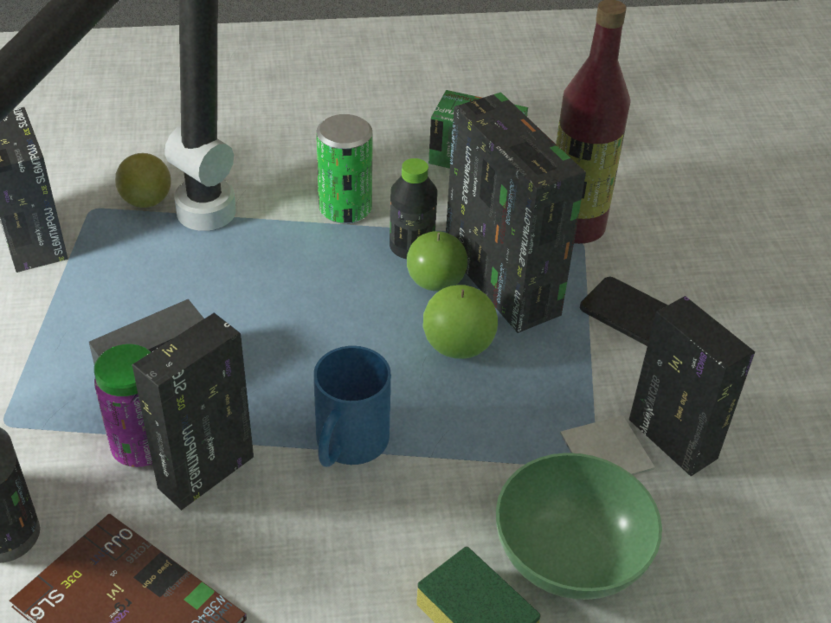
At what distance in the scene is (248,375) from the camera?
1.247m

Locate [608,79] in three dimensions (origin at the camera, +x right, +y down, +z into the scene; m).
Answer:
(0.211, -0.254, 1.270)

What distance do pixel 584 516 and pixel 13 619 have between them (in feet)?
1.752

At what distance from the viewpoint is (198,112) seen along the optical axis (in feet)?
4.296

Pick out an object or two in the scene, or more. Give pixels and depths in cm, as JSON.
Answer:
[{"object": "tile", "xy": [609, 444], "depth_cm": 119.1}, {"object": "bottle", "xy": [596, 120], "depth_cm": 128.8}]

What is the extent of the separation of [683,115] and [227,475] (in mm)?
847

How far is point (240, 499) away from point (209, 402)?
0.123 m

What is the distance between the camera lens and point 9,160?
1.253 metres

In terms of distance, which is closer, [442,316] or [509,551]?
[509,551]

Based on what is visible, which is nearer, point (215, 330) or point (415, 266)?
point (215, 330)

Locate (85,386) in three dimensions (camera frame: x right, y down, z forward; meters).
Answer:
(-0.349, 0.079, 1.229)

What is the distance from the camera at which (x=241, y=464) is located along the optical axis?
3.797 feet

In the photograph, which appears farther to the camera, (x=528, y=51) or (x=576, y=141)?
(x=528, y=51)

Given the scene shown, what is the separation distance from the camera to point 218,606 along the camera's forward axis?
3.398 ft

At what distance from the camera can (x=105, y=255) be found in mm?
1374

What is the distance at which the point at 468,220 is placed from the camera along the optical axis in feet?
4.320

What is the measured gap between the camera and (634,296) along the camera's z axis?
134.2 cm

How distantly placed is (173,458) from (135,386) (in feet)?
0.247
